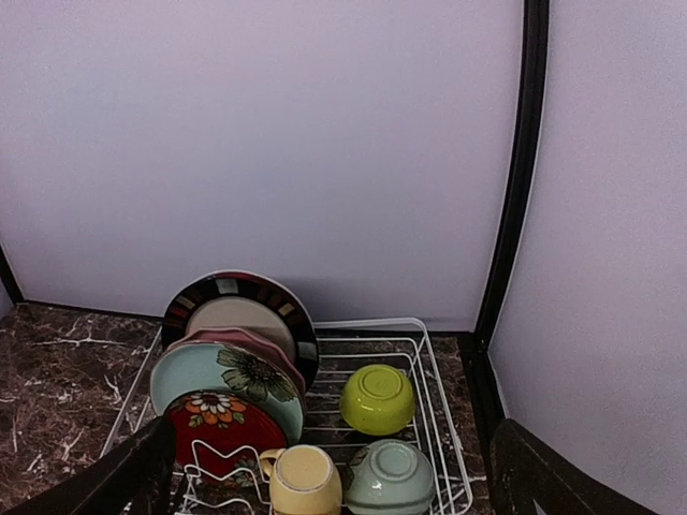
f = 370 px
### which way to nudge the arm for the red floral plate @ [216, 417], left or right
left

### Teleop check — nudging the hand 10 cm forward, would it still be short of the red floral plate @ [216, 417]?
Yes.

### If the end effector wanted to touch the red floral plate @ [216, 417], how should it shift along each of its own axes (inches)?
left by 5 / down by 10 / forward by 8

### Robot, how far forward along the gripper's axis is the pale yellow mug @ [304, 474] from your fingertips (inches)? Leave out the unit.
5

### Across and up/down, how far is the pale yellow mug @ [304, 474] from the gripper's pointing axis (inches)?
left by 1 / down by 9

